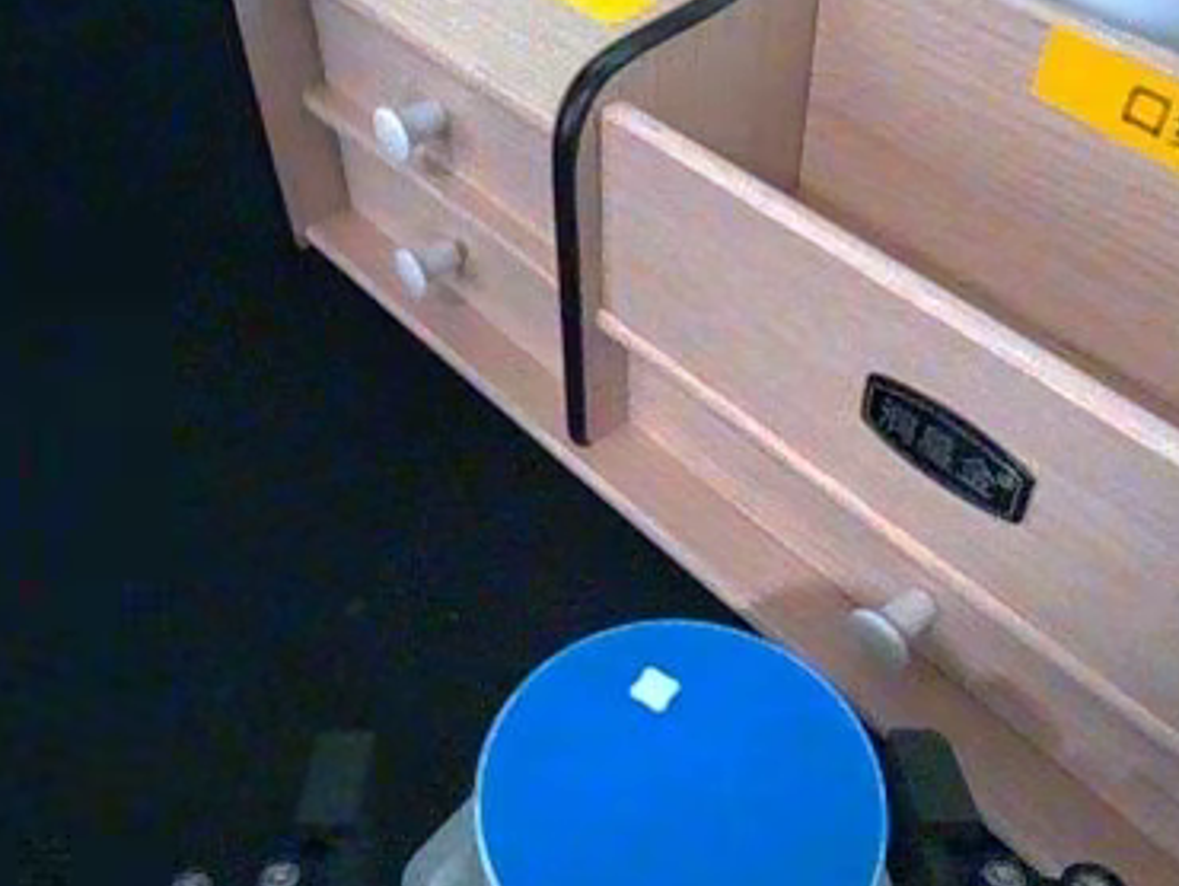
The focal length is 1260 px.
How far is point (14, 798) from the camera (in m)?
0.23
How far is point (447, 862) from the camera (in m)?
0.18
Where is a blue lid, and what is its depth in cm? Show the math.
Position in the image: (683, 823)
Edges: (476, 815), (887, 815)
Apparent span = 887 - 476 = 411 px
Physical span: about 5.3 cm
Distance from the camera = focal length * physical span / apparent span = 1260 * 5.3 / 411 = 16.2 cm
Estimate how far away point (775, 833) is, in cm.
15.8
